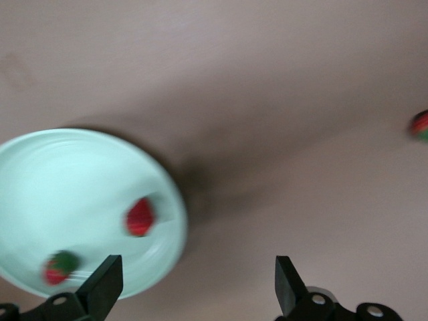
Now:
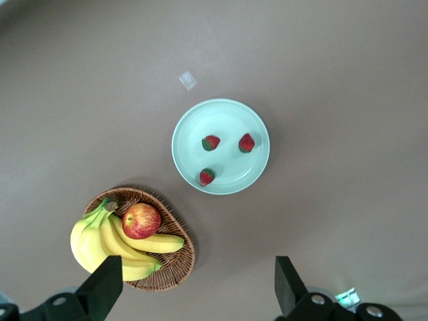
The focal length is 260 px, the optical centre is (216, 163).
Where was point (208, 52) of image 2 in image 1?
[67, 20]
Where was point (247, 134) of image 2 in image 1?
[145, 201]
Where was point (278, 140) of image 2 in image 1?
[206, 214]
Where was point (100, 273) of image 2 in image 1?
on the gripper
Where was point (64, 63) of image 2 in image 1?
out of view
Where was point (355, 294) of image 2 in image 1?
out of view
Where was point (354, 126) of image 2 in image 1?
[340, 203]
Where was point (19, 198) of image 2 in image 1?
out of view
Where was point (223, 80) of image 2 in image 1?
[101, 88]
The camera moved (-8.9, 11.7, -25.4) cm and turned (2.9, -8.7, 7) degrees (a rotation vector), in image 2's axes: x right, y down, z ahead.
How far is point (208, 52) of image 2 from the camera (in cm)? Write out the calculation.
Match in image 1: (67, 20)
Lens distortion: small
Corrected for the turn = (67, 20) rotated by (-2.9, 8.7, -7) degrees = (105, 61)
Parallax in x = 105 - 208 = -103 px
Pixels from centre = 105 - 216 = -111 px
Depth = (focal length * move right - pixels from centre * move ahead) / parallax = (260 * (-8.9) - (-111) * (-25.4)) / (-103) = (-2314 - 2819.4) / (-103) = -5133.4 / (-103) = 49.8 cm
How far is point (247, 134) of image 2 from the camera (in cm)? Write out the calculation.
Match in image 1: (145, 201)
Lens distortion: small
Corrected for the turn = (145, 201) rotated by (-2.9, 8.7, -7) degrees = (191, 219)
Parallax in y = 219 - 134 = 85 px
Pixels from centre = 219 - 163 = 56 px
Depth = (focal length * move down - pixels from centre * move ahead) / parallax = (260 * 11.7 - 56 * (-25.4)) / 85 = (3042 - (-1422.4)) / 85 = 4464.4 / 85 = 52.5 cm
